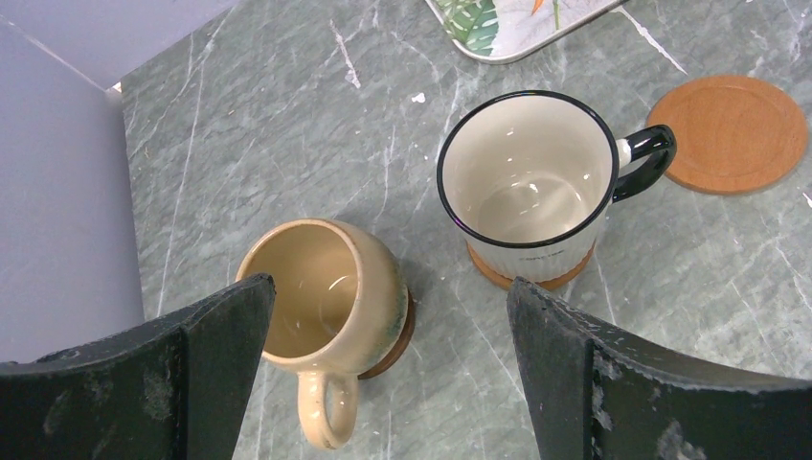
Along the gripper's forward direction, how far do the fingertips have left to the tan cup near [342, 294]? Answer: 8 centimeters
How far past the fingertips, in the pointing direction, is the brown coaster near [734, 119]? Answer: 16 centimeters
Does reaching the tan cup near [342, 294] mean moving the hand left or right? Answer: Left
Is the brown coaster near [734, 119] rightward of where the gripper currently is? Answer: Yes
